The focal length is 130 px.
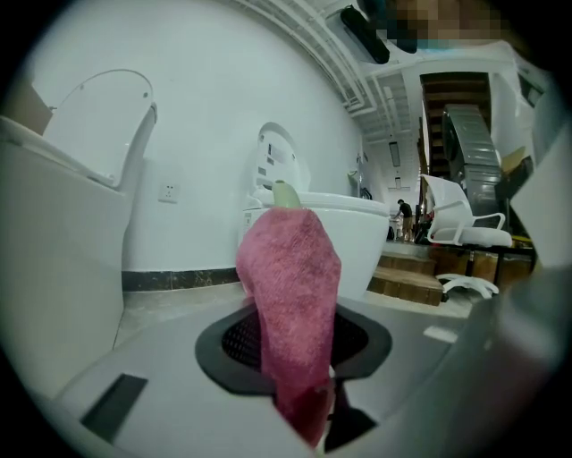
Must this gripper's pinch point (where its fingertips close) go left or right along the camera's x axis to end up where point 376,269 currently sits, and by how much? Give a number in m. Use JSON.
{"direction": "right", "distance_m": 0.666}

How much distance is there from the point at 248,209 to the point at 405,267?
1.177m

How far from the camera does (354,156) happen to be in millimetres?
2014

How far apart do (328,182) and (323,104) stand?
3.514ft

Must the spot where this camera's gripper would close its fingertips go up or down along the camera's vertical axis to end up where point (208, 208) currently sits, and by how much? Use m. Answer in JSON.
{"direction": "up", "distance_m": 0.145}

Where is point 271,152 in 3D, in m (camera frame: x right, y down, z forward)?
(-0.095, -0.443, 0.736)

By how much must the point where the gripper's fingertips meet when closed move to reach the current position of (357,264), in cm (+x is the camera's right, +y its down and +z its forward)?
(19.1, 5.1, 23.9)

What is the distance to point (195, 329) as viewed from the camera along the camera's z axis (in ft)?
0.902

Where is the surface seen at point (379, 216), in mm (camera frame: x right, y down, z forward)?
(253, -31, 330)

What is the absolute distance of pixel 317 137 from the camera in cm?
123.2

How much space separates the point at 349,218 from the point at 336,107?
2233 mm

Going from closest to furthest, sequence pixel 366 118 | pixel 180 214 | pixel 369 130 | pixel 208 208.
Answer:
pixel 180 214 → pixel 208 208 → pixel 366 118 → pixel 369 130

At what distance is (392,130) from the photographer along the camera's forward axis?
2072 mm

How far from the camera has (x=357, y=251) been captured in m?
0.342

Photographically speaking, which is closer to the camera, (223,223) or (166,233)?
(166,233)

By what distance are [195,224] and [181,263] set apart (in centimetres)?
20.0

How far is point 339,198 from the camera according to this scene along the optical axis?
340 millimetres

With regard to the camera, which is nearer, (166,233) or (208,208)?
(166,233)

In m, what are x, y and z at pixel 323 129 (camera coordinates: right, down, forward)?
(0.404, -1.112, 1.307)

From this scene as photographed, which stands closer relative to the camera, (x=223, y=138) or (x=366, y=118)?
(x=223, y=138)

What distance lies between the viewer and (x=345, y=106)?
1.781m

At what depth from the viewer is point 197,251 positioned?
583mm

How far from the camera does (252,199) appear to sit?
1.751 feet

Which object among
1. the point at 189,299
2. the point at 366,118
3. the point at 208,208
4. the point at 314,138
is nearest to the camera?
the point at 189,299

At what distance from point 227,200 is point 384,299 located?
1.031 m

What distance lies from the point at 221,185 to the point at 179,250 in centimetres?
38.3

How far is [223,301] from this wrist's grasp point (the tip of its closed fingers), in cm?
56.1
